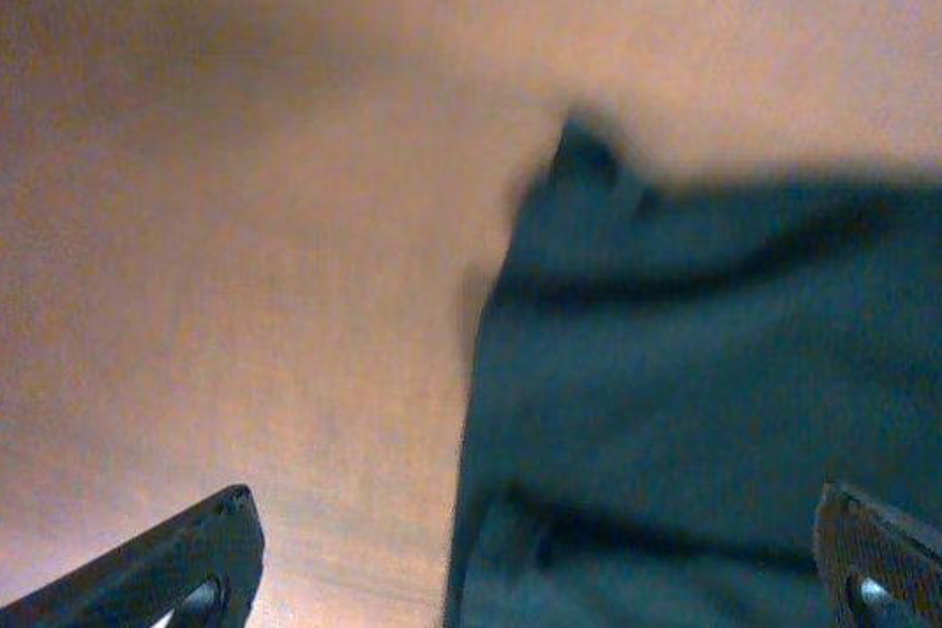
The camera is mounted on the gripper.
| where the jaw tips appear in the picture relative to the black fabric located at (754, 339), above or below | below |
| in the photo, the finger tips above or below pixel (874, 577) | above |
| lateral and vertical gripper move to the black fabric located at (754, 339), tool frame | right 10.6 centimetres, down 6.4 centimetres |
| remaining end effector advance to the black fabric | 17.7 centimetres |
